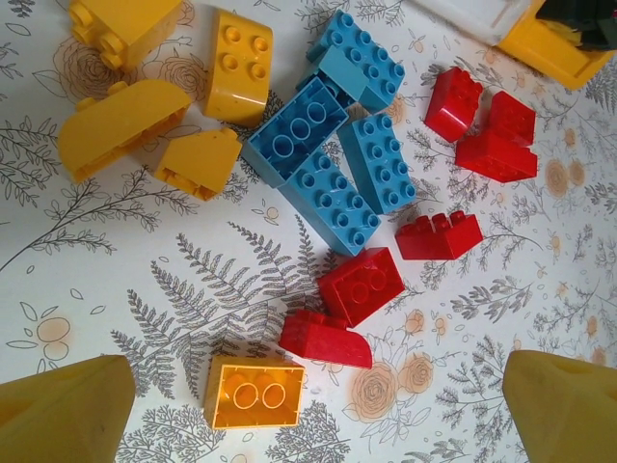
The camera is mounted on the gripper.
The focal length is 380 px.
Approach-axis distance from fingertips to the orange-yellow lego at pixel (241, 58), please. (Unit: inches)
6
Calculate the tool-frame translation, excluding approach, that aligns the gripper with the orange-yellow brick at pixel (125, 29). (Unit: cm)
left: 9, then up: 8
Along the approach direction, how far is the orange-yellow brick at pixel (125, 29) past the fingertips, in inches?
5
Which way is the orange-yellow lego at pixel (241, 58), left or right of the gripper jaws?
left
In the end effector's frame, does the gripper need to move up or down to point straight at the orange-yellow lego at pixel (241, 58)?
up
